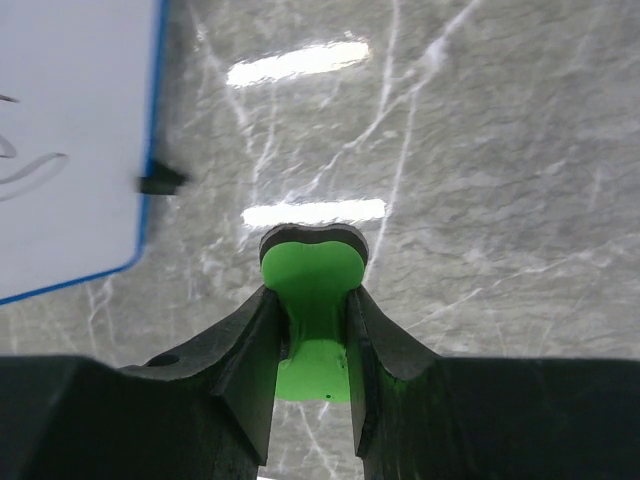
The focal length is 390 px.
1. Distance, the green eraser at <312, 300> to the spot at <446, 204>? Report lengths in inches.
7 inches
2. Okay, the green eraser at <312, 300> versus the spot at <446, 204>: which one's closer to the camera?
the green eraser at <312, 300>
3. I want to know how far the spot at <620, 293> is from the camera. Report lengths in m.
0.27 meters
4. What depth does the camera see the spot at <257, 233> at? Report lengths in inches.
13 inches
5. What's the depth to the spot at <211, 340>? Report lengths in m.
0.09 meters
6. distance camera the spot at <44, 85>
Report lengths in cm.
23 centimeters
